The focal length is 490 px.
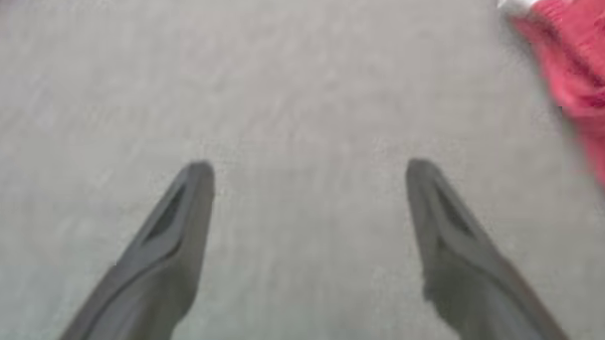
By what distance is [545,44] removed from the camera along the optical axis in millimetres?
188

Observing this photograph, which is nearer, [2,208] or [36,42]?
[2,208]

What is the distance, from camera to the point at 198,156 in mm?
148

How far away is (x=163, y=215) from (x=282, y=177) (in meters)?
0.060

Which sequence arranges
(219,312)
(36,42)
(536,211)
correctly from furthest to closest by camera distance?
(36,42) > (536,211) > (219,312)

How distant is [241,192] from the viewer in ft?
0.466

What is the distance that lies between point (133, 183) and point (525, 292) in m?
0.106

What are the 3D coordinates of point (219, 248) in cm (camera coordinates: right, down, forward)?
(-2.2, 2.1, 13.1)

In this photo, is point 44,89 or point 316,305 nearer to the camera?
point 316,305

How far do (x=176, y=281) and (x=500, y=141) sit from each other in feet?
0.404

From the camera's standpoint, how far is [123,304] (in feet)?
0.240

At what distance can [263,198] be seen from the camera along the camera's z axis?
0.141 meters

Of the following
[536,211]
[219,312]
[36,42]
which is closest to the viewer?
[219,312]

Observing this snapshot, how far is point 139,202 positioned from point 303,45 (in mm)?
89

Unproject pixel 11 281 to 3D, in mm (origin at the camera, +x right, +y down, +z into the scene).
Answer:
(-71, 27, 120)

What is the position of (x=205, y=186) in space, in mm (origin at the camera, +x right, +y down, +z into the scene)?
(-20, 3, 100)

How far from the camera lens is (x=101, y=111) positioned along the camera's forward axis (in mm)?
155

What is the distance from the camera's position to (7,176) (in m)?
0.137

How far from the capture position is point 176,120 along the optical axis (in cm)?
15.5

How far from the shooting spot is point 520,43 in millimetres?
203

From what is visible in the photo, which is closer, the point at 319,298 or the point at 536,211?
the point at 319,298

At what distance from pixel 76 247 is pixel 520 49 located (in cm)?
18.1

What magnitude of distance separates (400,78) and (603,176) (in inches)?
2.95
